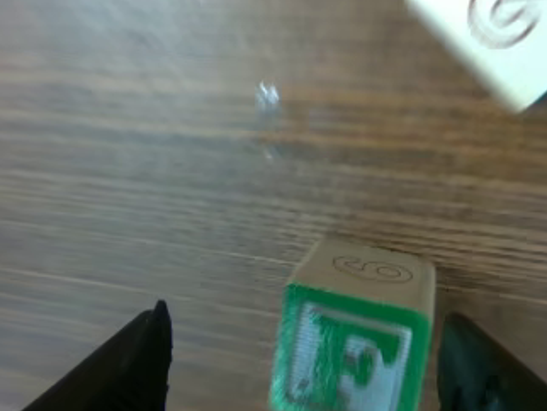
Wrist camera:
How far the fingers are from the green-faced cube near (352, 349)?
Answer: 18 mm
